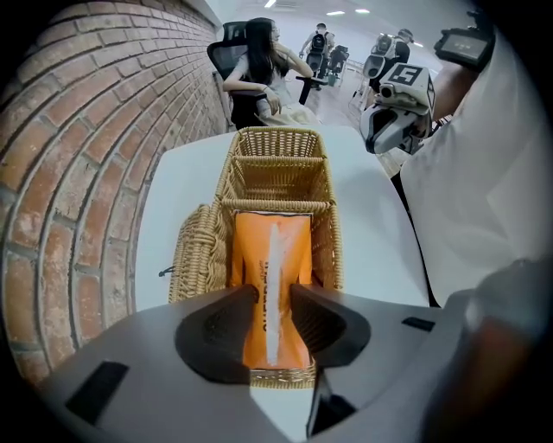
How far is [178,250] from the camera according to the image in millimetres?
170

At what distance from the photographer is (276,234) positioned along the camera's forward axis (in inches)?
5.04

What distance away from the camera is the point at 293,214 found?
0.448 feet

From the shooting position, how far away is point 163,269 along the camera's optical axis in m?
0.185

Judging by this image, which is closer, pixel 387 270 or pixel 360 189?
pixel 387 270

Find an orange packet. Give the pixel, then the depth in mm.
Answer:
[270, 251], 120 mm

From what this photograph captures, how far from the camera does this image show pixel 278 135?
0.181 m

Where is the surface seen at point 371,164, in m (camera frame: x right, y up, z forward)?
(0.238, 0.142, 0.266)

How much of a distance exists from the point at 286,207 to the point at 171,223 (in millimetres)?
232

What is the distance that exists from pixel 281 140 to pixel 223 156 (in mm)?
161

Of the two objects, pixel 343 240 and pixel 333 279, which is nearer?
pixel 333 279

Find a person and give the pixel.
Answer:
(260, 69)

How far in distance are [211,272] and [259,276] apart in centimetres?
4.7

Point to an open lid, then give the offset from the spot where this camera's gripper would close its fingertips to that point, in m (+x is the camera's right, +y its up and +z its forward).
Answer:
[200,251], offset (-0.077, 0.026, -0.002)

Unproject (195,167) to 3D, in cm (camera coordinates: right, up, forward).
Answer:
(-18.8, 12.9, 26.7)

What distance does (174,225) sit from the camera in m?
0.216

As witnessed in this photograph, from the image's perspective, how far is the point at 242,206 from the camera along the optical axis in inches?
5.20

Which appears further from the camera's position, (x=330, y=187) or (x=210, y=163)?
(x=210, y=163)

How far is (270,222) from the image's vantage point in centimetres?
13.2

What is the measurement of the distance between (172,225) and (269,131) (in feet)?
0.797
